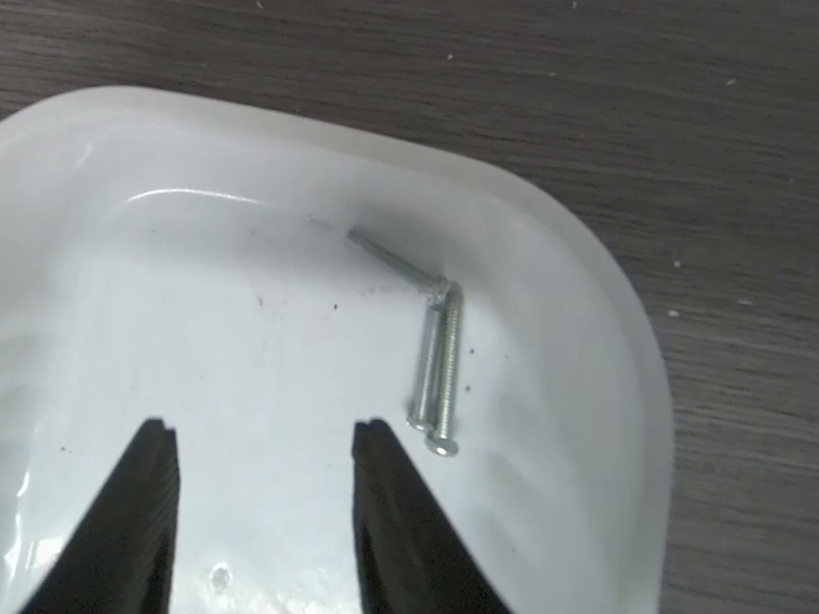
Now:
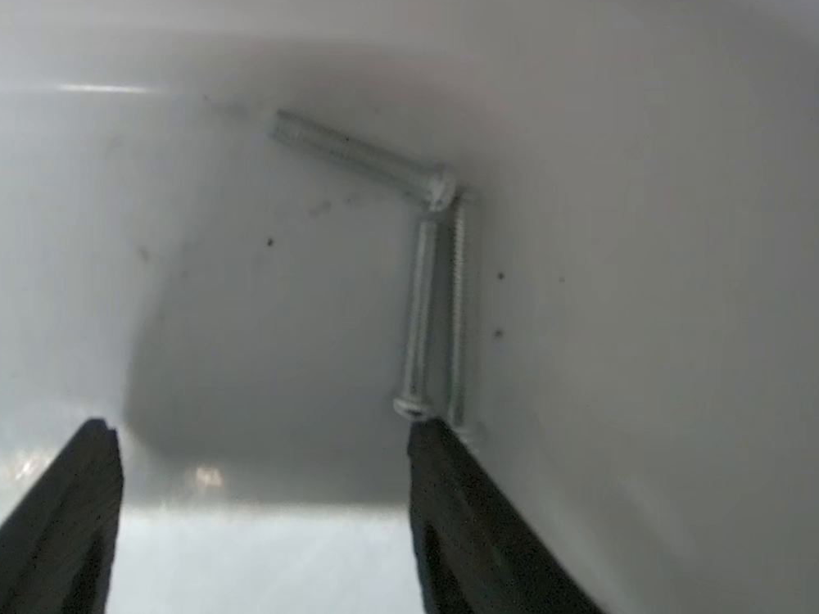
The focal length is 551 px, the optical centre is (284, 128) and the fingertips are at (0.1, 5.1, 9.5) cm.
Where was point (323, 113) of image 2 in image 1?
[377, 235]
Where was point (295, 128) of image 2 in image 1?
[359, 242]
